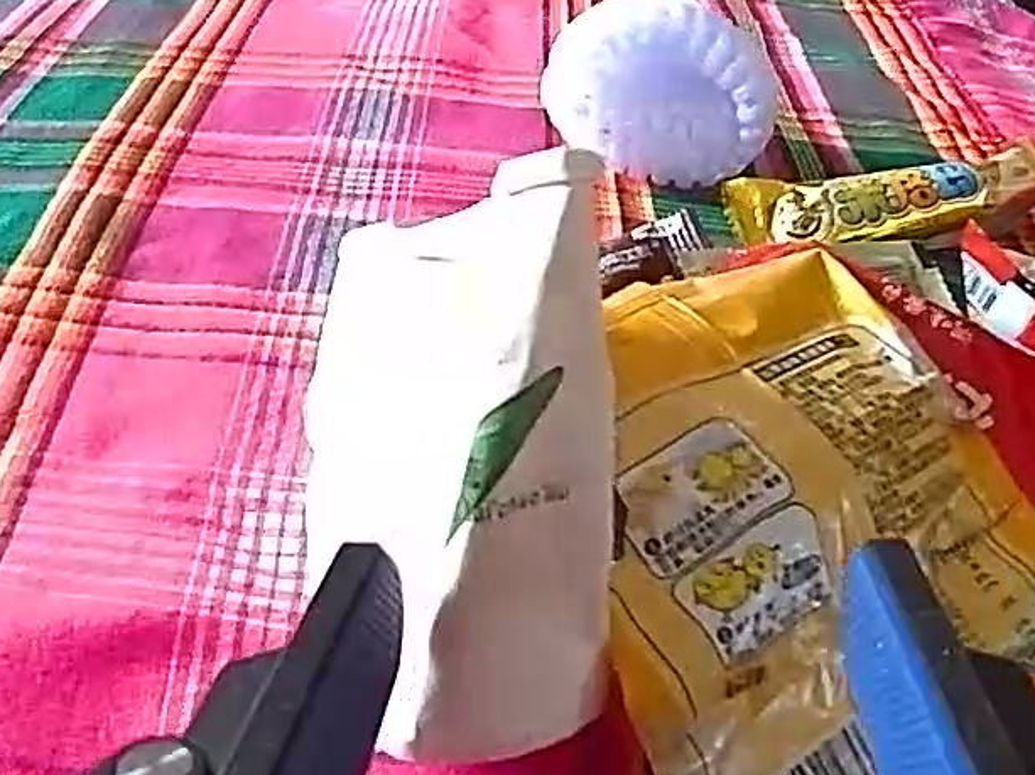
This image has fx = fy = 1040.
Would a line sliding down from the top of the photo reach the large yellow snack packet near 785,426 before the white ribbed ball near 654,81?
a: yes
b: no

b

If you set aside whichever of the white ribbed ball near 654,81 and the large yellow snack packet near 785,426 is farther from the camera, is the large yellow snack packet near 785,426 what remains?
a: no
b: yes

b

